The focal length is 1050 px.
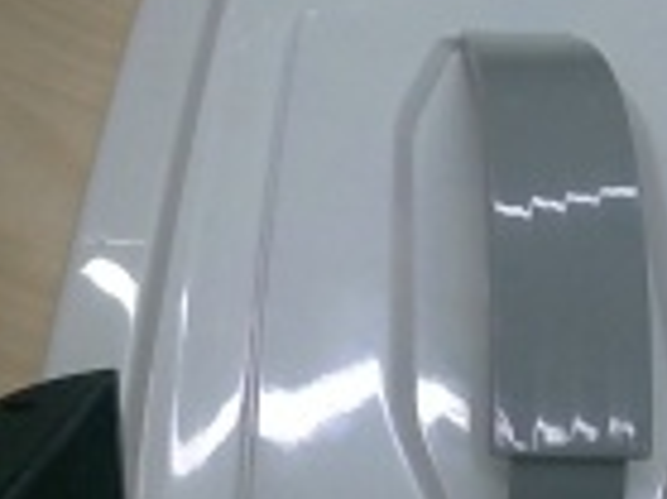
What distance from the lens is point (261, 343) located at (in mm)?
185

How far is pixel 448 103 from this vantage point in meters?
0.23

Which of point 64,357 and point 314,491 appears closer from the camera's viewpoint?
point 314,491

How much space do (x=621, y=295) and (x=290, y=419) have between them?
0.189 feet

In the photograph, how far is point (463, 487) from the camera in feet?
0.53

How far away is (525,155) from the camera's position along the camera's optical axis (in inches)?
7.21

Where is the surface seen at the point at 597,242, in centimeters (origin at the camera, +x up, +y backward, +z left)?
(0.1, -16.9, -4.3)

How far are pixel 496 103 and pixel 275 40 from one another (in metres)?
0.07

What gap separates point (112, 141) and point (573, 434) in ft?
0.38

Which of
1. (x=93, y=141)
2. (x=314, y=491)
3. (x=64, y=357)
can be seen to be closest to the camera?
(x=314, y=491)

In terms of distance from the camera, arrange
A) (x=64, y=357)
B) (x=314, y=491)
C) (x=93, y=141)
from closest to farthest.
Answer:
(x=314, y=491) < (x=64, y=357) < (x=93, y=141)

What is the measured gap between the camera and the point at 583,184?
17.8 centimetres

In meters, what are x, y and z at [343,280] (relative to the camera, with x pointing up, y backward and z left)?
(-0.006, -0.193, -0.002)

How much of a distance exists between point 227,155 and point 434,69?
0.170 ft

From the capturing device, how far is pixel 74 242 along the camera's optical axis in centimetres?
20.1

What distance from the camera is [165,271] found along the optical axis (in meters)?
0.20

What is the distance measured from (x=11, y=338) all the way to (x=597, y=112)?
0.12m

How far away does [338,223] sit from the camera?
20.4 centimetres

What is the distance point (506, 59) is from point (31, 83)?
0.366 ft

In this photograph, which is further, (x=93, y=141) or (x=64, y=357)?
(x=93, y=141)

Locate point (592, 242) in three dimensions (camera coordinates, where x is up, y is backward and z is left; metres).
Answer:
(0.001, -0.169, -0.042)

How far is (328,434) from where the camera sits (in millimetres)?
170
